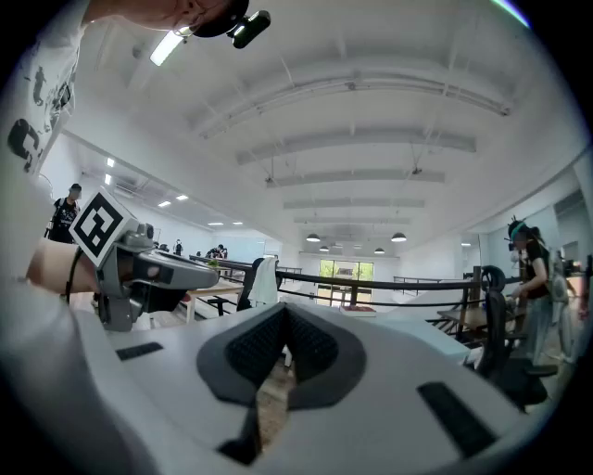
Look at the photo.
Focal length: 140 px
### How much distance separates the camera from pixel [340, 200]? A rough figure will do. Spell it out.
five hundred twelve centimetres

### Need to know the nearer one: pixel [200, 193] or pixel [260, 126].
pixel [260, 126]

### How far do you reckon pixel [200, 121] is from pixel [323, 192]? A rough figure will do. Spell it out.
four hundred nine centimetres

